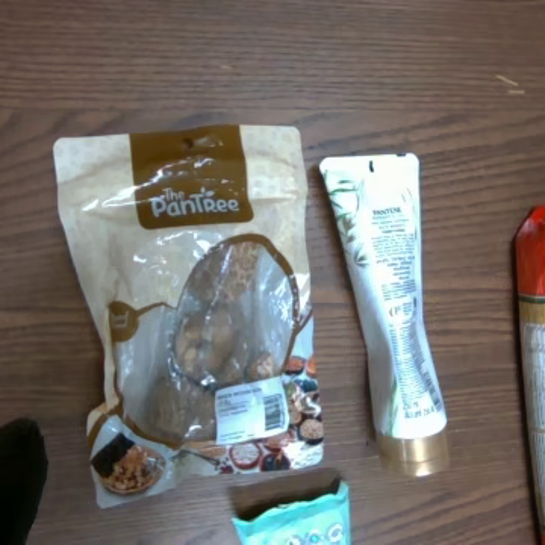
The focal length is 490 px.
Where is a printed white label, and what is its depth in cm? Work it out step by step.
Position in the image: (252, 403)
Edge pixels: (216, 418), (286, 403)
Span in the image = √((286 − 216)² + (418 − 403)²) = 72 px
Actual span ≈ 4.6 cm
Distance from the camera = focal length × actual span ÷ span in the image = 490 × 4.6 ÷ 72 = 31.3 cm
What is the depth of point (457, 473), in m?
0.37
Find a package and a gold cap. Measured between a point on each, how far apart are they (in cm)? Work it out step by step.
Package: at (183, 202), depth ≈ 29.6 cm
Gold cap: at (412, 456), depth ≈ 31.1 cm
Gap in the image plane ≈ 21.2 cm
Depth gap = 31.1 − 29.6 = 1.5 cm
Distance = √(gap in the image plane² + depth gap²) = √(21.2² + 1.5²) = 21.3 cm
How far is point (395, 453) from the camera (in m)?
0.31
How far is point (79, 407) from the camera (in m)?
0.32
